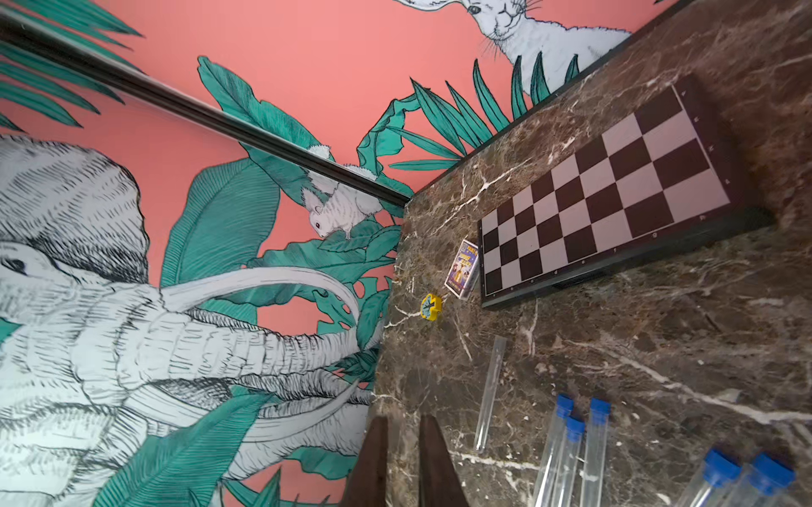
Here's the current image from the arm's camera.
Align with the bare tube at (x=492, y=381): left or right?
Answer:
Right
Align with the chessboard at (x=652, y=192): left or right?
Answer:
Right
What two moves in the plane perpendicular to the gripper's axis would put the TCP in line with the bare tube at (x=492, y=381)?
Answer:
12.4 cm right / 23.0 cm down
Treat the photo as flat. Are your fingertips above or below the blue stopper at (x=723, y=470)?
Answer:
Above
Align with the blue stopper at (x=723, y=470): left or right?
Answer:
Right
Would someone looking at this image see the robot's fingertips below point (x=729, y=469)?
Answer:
No
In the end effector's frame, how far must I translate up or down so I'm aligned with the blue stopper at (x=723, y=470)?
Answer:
12.1 cm down
